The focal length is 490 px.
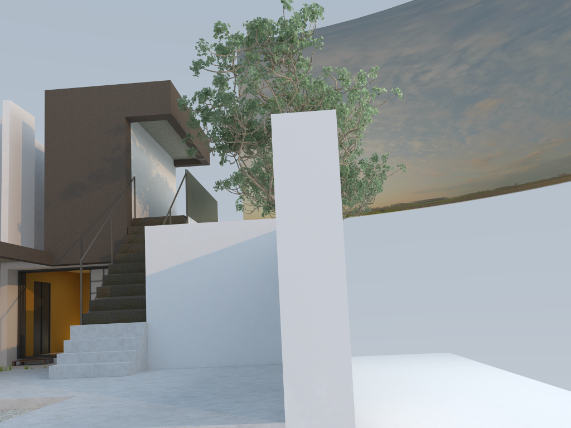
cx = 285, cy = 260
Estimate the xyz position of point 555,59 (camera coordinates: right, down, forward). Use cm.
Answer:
(940, -701, 1716)

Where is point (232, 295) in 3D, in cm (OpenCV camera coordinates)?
(-82, 54, 762)

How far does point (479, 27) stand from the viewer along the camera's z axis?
62.8ft

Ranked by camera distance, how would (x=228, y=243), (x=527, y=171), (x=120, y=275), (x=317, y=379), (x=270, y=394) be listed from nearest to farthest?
(x=317, y=379) < (x=270, y=394) < (x=228, y=243) < (x=120, y=275) < (x=527, y=171)

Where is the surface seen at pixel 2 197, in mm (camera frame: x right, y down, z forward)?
(-6125, -1375, 10655)

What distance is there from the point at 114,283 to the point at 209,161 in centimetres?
606

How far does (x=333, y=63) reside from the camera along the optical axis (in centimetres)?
2209

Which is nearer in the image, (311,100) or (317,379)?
(317,379)

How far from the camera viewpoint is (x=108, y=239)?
10.1 m

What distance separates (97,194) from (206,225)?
3.67m

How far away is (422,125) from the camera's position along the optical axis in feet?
66.3

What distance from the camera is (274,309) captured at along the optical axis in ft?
24.8

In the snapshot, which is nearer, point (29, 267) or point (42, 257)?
point (42, 257)

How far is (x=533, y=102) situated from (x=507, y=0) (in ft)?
13.8

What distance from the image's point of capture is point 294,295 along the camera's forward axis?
3.53 metres

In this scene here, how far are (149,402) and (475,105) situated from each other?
18380 mm

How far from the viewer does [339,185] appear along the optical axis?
3587mm

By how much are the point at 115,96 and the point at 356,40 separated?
1464cm

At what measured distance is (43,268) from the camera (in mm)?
10756

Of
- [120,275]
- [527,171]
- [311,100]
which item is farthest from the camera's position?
[527,171]

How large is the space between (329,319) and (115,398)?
8.69 ft

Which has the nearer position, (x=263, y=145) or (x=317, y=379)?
(x=317, y=379)

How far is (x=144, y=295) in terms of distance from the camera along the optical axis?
27.6 feet
